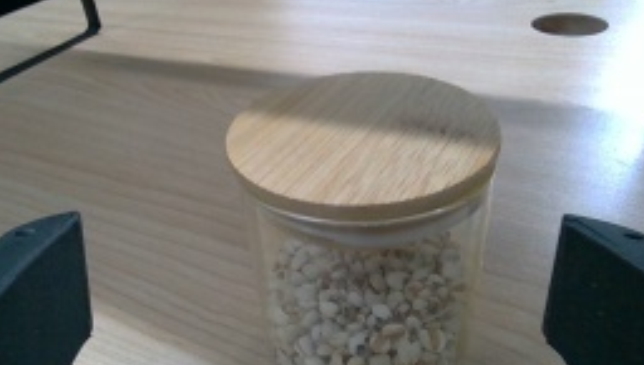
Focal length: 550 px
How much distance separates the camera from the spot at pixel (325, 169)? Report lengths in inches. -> 4.9 inches
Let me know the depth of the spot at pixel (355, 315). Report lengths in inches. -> 5.3 inches
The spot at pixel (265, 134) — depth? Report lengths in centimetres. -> 14.1 centimetres
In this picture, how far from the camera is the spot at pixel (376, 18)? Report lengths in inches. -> 18.1 inches
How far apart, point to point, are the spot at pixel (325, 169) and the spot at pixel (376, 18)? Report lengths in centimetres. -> 36.2 centimetres
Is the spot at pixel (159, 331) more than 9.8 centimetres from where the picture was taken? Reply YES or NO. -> YES
